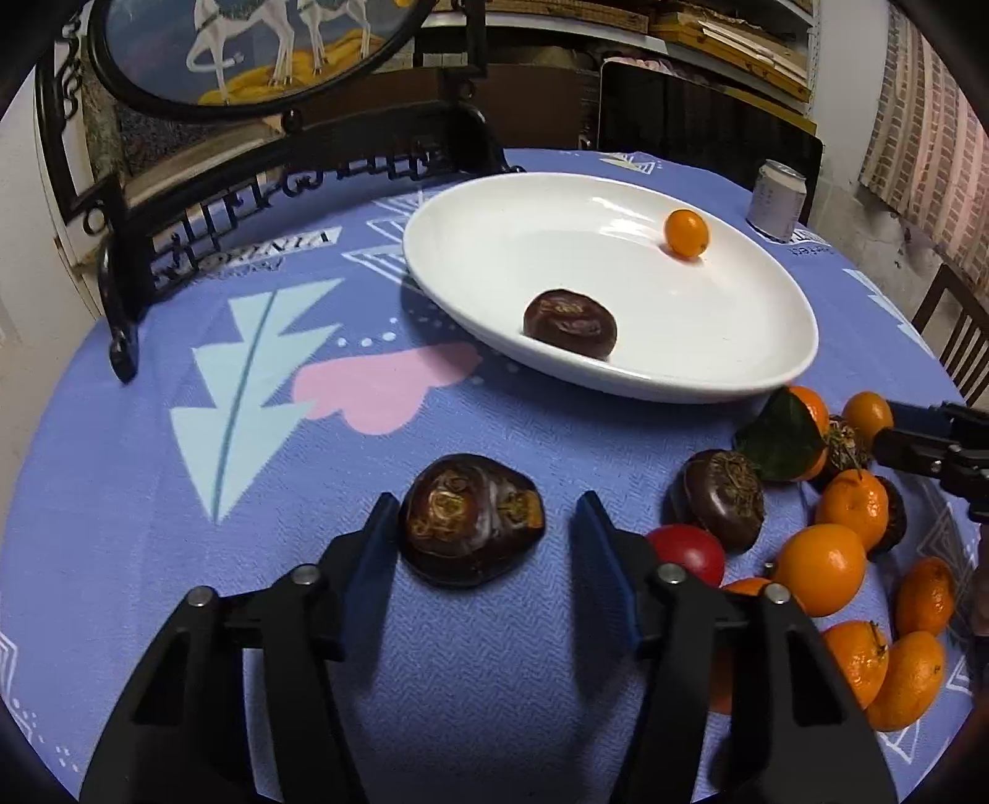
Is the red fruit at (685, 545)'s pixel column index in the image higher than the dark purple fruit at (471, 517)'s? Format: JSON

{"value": "yes"}

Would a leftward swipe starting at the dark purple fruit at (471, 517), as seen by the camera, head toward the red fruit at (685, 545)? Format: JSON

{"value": "no"}

